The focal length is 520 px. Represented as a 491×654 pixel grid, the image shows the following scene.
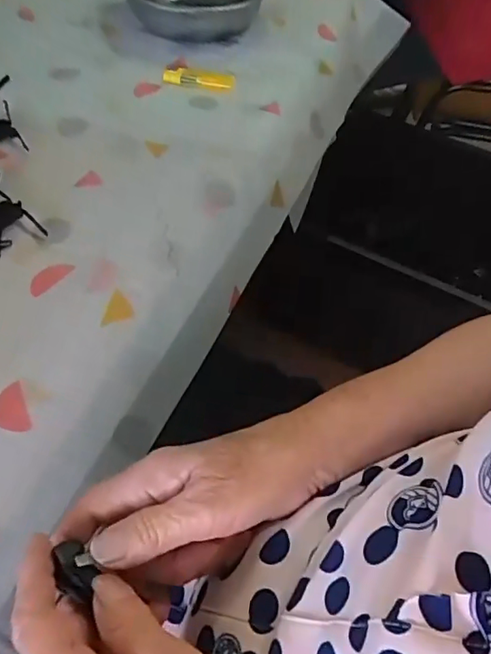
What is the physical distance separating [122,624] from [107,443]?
5.03 inches

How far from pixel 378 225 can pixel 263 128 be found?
0.530 metres

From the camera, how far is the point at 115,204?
1.496 feet

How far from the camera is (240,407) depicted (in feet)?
1.346

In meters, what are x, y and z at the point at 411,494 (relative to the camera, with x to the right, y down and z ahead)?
(0.081, 0.082, 0.258)

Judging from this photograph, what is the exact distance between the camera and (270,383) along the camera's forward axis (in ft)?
1.374

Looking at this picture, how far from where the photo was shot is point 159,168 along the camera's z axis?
49.1 centimetres

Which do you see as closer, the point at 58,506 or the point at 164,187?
the point at 58,506

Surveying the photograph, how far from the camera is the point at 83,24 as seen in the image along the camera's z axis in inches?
25.58

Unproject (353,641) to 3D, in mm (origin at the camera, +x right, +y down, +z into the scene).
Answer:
(43, 126, 216)

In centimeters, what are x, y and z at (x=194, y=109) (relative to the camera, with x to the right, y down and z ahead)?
(-5.3, -22.9, 53.9)

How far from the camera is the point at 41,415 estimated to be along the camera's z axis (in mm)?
336

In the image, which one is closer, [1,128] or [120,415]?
[120,415]

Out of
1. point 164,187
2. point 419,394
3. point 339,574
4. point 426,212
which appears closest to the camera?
point 339,574

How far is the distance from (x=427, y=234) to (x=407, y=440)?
0.795m

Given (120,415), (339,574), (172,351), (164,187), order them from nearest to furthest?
(339,574) < (120,415) < (172,351) < (164,187)

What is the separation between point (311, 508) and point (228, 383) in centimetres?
14.0

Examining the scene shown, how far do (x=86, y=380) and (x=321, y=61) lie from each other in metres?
0.490

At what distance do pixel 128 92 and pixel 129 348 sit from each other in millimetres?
330

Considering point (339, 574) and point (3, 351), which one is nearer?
point (339, 574)

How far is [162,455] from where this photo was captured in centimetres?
27.9

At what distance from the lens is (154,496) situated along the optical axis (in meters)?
0.270

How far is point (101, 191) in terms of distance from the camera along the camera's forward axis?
0.465 m
